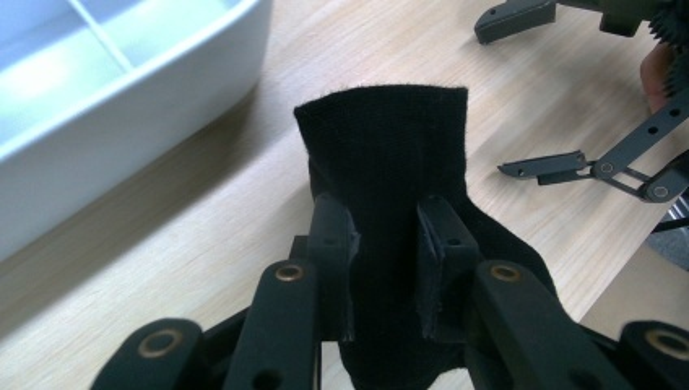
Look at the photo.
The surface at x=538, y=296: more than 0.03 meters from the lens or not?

Yes.

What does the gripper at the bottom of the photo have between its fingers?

a black sock-like cloth

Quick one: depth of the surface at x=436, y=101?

0.088 meters.

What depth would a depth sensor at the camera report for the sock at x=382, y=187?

0.092 meters.

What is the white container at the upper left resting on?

The white container is resting on a light wood-grain tabletop.

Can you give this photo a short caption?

Robot grippers at work on a wooden table

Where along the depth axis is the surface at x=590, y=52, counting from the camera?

0.235 meters.

